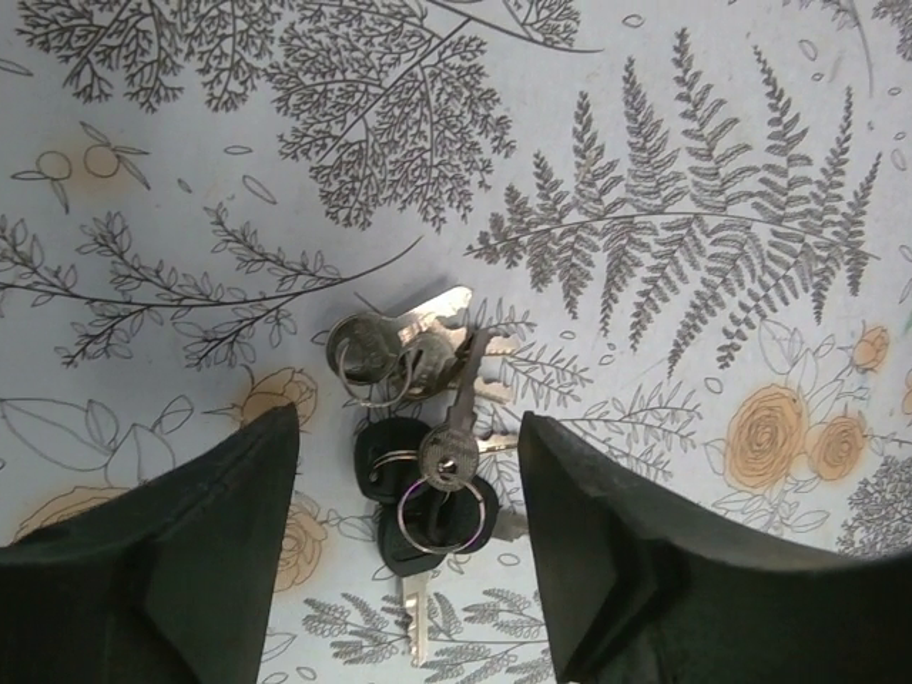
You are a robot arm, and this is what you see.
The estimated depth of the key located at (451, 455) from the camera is 0.159 m.
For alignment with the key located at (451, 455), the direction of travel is right.
